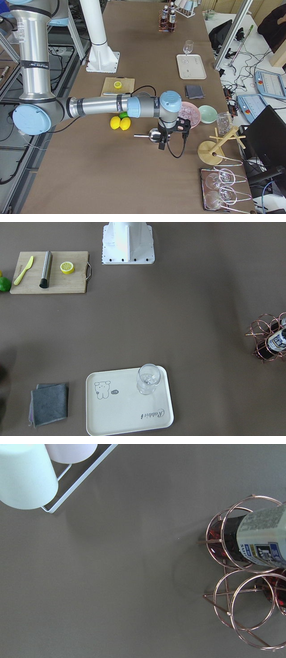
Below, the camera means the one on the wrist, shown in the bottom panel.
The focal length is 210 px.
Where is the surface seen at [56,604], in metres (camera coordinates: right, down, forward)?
(-0.143, 0.088, 0.346)

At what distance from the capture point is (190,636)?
0.346 m

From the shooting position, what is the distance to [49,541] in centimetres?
34.4

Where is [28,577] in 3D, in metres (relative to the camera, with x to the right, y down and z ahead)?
(-0.191, 0.042, 0.345)

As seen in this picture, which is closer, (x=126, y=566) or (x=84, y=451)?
(x=84, y=451)

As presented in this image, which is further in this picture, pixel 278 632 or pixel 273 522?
pixel 278 632

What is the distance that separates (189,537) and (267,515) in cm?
14.6

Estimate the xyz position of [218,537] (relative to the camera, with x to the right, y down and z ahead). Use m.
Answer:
(0.104, -0.021, 0.289)

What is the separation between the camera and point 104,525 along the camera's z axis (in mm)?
343

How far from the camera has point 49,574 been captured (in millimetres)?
345

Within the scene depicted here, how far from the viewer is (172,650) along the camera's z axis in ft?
1.136

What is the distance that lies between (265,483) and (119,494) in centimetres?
24.0

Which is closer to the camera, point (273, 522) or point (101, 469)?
point (273, 522)

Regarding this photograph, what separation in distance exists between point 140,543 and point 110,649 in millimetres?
183

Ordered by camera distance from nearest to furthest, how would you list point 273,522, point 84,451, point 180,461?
1. point 273,522
2. point 84,451
3. point 180,461

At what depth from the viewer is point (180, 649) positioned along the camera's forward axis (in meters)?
0.346

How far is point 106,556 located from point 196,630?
19.5 centimetres

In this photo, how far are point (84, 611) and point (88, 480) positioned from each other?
21.7 cm

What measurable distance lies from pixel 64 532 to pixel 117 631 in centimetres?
18.6

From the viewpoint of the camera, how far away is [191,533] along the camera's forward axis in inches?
13.48

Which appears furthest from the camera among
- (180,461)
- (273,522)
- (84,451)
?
(180,461)

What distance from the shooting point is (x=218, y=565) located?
13.50 inches

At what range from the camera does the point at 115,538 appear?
343mm
